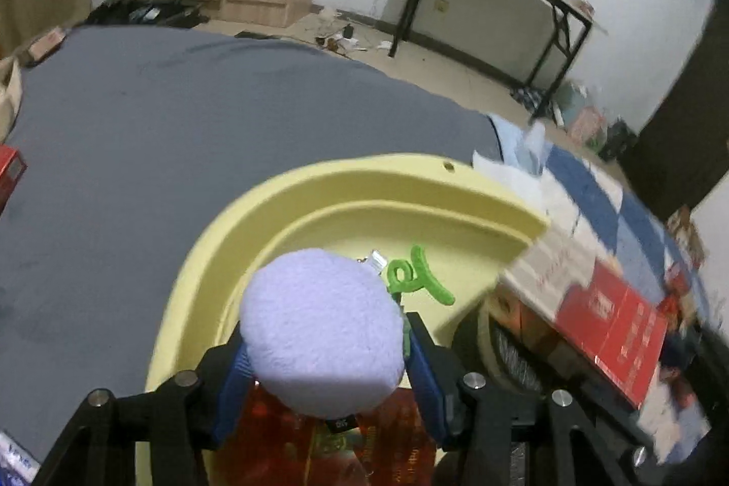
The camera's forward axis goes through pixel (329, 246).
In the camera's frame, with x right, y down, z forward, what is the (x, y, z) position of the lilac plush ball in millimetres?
(-3, 24, 94)
